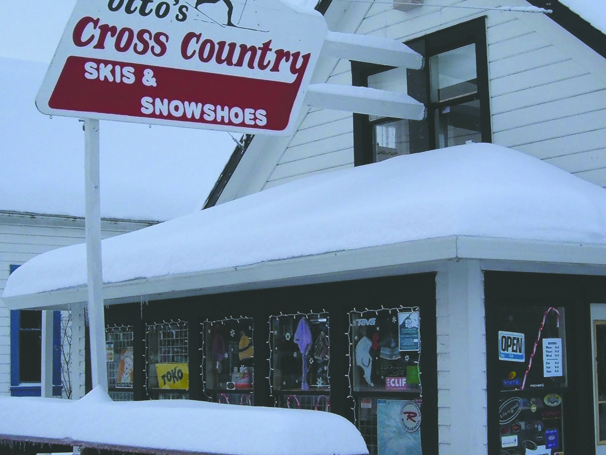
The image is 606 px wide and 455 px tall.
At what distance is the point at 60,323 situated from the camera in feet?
54.4

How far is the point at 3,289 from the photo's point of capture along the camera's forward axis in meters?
16.2

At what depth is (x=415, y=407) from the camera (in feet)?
24.5

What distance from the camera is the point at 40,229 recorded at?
55.3 ft

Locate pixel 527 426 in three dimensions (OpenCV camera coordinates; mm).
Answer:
(1718, 1515, 7375)

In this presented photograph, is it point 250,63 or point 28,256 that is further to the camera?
point 28,256

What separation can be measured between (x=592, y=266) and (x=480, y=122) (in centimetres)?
267

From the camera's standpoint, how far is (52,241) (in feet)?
55.8

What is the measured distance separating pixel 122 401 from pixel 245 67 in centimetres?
391

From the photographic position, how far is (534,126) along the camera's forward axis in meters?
9.19

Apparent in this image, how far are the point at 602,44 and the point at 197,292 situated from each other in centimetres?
451

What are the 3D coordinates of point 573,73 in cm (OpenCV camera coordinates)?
(246, -140, 889)

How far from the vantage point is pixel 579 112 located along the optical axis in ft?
28.9

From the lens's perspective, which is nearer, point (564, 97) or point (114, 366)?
point (564, 97)

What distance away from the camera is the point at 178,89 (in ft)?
27.4

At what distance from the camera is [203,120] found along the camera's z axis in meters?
8.47

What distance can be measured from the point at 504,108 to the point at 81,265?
16.2 feet

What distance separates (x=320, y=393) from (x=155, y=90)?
9.77 ft

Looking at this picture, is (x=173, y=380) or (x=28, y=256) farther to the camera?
(x=28, y=256)

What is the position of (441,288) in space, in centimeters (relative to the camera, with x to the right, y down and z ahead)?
(103, 46, 722)

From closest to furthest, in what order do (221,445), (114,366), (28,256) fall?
(221,445) → (114,366) → (28,256)

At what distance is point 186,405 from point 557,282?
10.1 feet

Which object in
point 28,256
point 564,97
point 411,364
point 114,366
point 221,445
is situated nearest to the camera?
point 221,445
